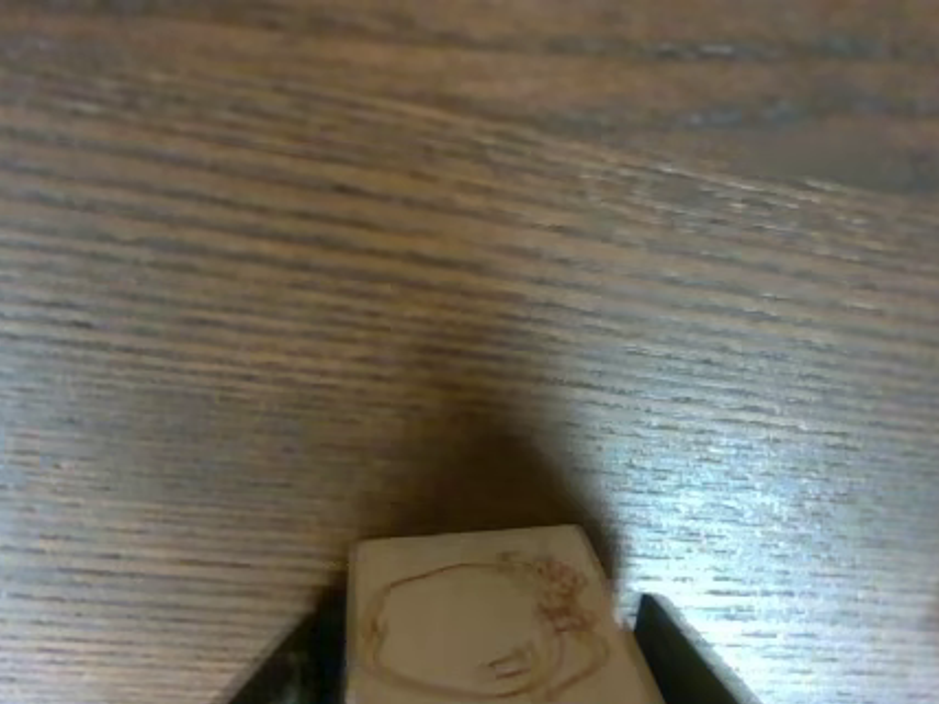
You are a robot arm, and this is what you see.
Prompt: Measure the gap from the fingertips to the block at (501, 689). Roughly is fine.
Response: Distance is 1 in.

